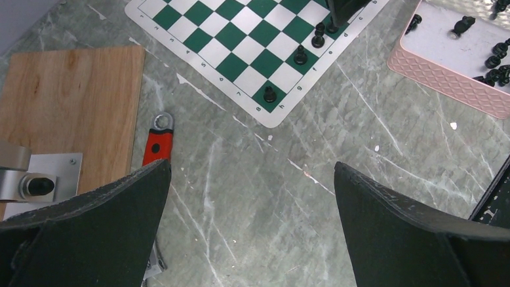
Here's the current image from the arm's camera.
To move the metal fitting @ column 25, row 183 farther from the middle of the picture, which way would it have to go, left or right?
Left

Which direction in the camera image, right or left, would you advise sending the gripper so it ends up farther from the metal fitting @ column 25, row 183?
Right

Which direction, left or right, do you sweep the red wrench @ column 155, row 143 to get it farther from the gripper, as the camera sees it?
Left

